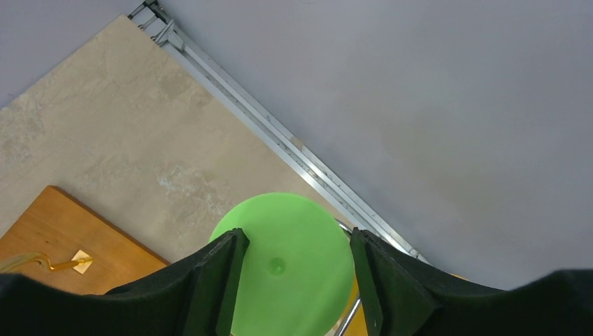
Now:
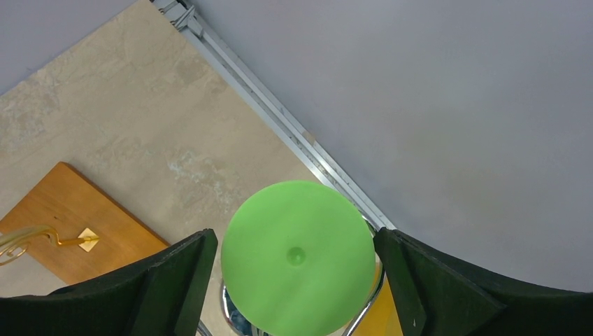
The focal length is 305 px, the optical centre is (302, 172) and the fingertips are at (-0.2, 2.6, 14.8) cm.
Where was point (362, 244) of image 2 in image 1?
[339, 249]
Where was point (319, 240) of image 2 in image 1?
[299, 248]
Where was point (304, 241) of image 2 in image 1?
[284, 250]
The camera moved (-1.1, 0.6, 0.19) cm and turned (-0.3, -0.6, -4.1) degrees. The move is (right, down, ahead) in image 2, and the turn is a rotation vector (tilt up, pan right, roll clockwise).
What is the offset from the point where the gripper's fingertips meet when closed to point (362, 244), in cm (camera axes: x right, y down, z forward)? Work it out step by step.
Same point in image 1: (339, 249)
Lens distortion: small
With the camera's turn undone = (339, 249) rotated by (0.3, 0.6, 4.1) degrees = (337, 250)
Parallax in x = 337 - 362 = -25 px
Pixels from centre = 337 - 302 = 35 px
Depth = (focal length * move right - pixels from centre * move ahead) / parallax = (305 * (-1.1) - 35 * 0.19) / (-25) = (-335.5 - 6.65) / (-25) = -342.15 / (-25) = 13.7 cm
Right of the camera = (x - centre x) * depth / focal length = (362 - 302) * 13.7 / 305 = 2.7 cm
Down from the camera = (y - centre y) * depth / focal length = (244 - 172) * 13.7 / 305 = 3.2 cm
Offset = (right, down, depth) - fingertips = (2.7, 3.2, 13.7) - (-0.2, 2.6, 14.8) = (2.9, 0.6, -1.1) cm
Between the fingers? maybe
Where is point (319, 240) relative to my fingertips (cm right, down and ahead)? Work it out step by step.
Same point in image 1: (299, 248)
Lens distortion: small
With the camera's turn undone = (299, 248) rotated by (0.3, 0.6, 4.1) degrees = (297, 246)
Parallax in x = 297 - 319 = -22 px
Pixels from centre = 297 - 302 = -5 px
Depth = (focal length * move right - pixels from centre * move ahead) / parallax = (305 * (-1.1) - (-5) * 0.19) / (-22) = (-335.5 - (-0.95)) / (-22) = -334.55 / (-22) = 15.2 cm
Right of the camera = (x - centre x) * depth / focal length = (319 - 302) * 15.2 / 305 = 0.8 cm
Down from the camera = (y - centre y) * depth / focal length = (240 - 172) * 15.2 / 305 = 3.4 cm
Offset = (right, down, depth) - fingertips = (0.8, 3.4, 15.2) - (-0.2, 2.6, 14.8) = (1.0, 0.8, 0.4) cm
Between the fingers? yes
